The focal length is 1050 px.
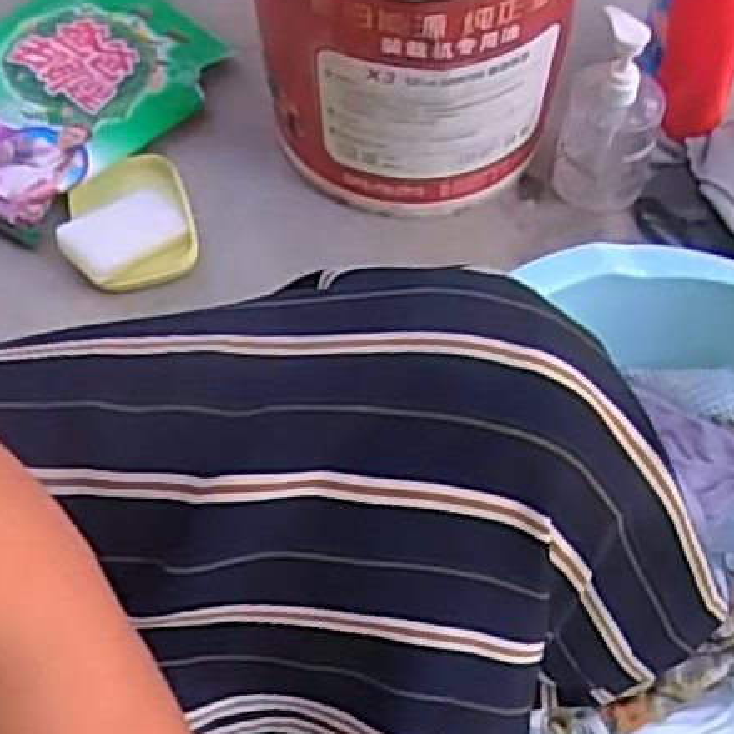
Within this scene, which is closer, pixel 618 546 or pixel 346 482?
pixel 346 482

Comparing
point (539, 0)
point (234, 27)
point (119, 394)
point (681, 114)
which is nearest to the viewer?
point (119, 394)

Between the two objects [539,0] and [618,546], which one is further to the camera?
[539,0]

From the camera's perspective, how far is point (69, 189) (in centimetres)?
94.1

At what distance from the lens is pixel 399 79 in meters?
0.818

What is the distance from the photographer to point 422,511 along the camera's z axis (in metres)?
0.330

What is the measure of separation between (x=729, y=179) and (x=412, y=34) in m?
0.328

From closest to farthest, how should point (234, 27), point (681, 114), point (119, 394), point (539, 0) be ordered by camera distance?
point (119, 394)
point (539, 0)
point (681, 114)
point (234, 27)

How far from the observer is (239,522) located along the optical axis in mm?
338

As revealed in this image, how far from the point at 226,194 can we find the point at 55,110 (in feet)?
0.546

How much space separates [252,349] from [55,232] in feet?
1.988

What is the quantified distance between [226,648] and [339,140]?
617mm

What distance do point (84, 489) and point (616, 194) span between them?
726mm

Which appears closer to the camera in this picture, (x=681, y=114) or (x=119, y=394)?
(x=119, y=394)

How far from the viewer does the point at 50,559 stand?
0.292m

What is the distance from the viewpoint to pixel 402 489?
1.078 ft

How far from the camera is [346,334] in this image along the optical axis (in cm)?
34.8

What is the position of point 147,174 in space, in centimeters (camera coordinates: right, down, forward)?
(-19.5, -17.2, 95.7)

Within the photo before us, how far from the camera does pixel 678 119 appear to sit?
0.947 metres

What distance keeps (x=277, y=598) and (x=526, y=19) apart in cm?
58.2

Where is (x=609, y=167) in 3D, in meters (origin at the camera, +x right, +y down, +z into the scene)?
(0.217, -0.178, 0.928)

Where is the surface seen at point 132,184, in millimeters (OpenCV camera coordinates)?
(-207, -162, 953)

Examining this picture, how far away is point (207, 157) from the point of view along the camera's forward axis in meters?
1.000
